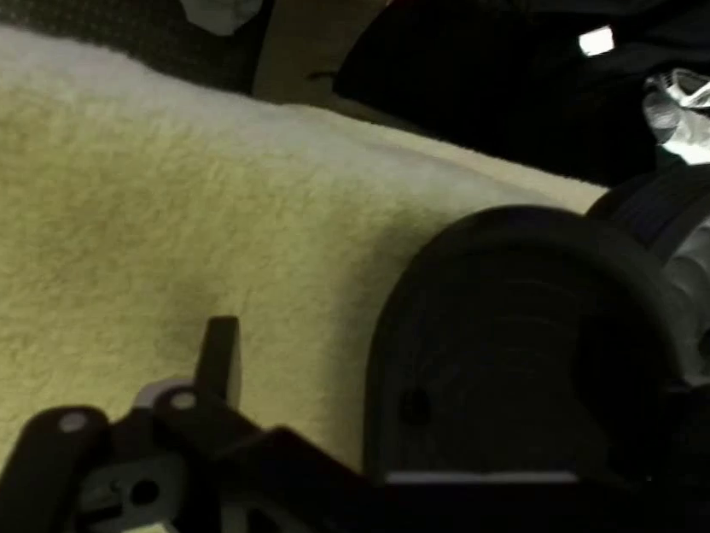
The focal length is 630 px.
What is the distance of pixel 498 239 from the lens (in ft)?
0.557

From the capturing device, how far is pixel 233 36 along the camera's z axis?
103.8cm

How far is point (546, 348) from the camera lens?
17.4 cm

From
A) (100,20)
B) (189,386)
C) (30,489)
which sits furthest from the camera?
(100,20)

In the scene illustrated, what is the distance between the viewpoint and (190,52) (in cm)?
101.0

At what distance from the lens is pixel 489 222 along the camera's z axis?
17.2 cm

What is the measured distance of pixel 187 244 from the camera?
0.151m

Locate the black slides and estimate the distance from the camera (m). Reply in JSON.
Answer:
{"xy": [503, 353], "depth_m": 0.176}

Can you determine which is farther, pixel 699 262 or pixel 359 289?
pixel 699 262

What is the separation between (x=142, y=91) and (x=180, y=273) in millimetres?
44

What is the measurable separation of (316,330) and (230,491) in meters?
0.090

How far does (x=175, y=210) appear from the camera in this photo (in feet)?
0.483

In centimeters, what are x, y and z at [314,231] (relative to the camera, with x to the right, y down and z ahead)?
(-1.1, -1.0, 17.0)

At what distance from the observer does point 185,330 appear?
15.8 centimetres

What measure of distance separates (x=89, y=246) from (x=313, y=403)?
0.082 m

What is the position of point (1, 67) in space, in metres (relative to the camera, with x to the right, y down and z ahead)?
(-0.071, -0.040, 0.121)

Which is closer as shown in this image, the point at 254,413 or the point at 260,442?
the point at 260,442

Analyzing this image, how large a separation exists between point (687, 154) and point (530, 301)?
82.4 cm
